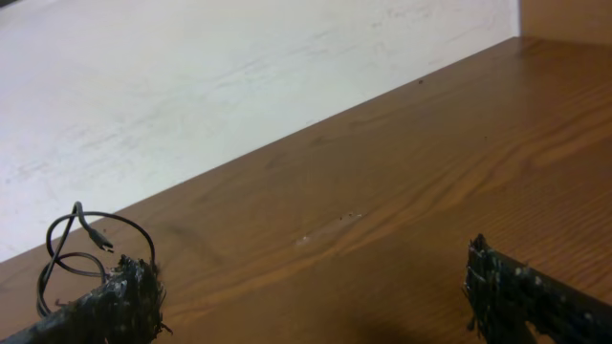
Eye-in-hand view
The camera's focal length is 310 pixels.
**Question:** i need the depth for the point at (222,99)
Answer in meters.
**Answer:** Approximately 0.569 meters

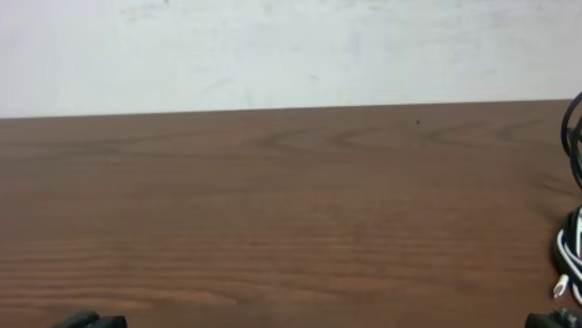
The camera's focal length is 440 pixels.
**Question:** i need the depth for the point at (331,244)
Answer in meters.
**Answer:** Approximately 0.366 meters

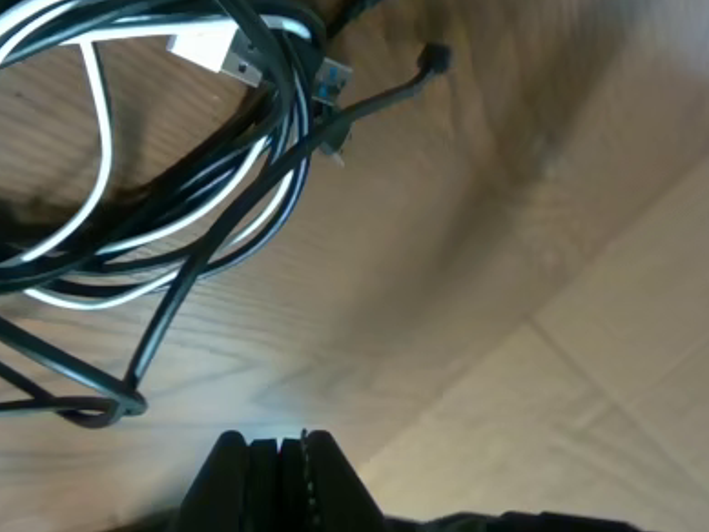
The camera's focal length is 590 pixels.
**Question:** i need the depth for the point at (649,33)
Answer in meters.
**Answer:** Approximately 0.407 meters

